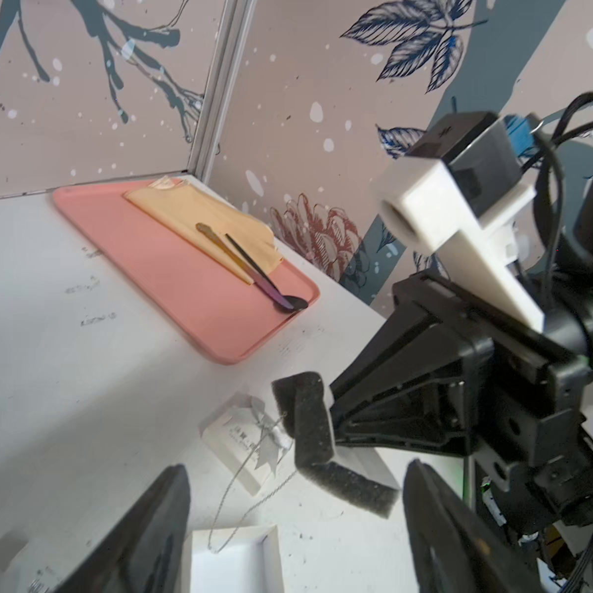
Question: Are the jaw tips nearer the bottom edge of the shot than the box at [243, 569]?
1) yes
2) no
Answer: 2

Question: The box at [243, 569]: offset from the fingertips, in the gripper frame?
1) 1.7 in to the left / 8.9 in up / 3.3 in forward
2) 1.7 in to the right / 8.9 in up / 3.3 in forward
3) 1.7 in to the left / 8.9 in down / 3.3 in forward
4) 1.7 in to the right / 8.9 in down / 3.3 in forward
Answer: 3

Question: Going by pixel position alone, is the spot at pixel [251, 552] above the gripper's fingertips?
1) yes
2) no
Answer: 2

